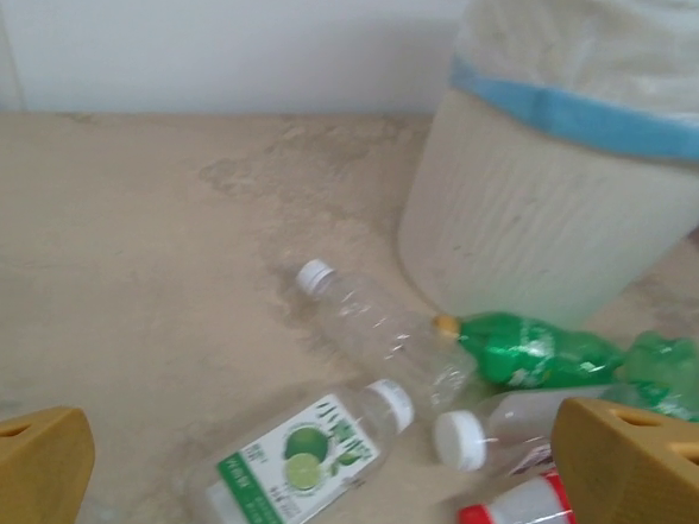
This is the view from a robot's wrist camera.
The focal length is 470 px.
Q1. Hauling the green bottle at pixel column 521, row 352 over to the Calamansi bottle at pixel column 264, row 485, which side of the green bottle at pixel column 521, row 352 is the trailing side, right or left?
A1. Right

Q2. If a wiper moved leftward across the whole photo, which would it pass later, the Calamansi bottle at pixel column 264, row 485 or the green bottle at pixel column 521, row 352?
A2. The Calamansi bottle

